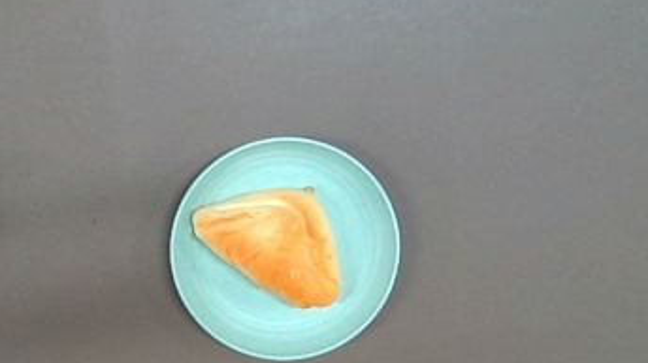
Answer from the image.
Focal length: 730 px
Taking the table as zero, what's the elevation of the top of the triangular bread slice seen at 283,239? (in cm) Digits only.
3.7
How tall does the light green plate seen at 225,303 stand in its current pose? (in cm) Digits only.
1.8
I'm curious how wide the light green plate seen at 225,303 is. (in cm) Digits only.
20.1
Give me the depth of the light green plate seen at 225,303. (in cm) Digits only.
65.2
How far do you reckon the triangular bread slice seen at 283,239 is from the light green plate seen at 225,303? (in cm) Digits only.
8.4
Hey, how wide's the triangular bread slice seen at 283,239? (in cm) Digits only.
9.7
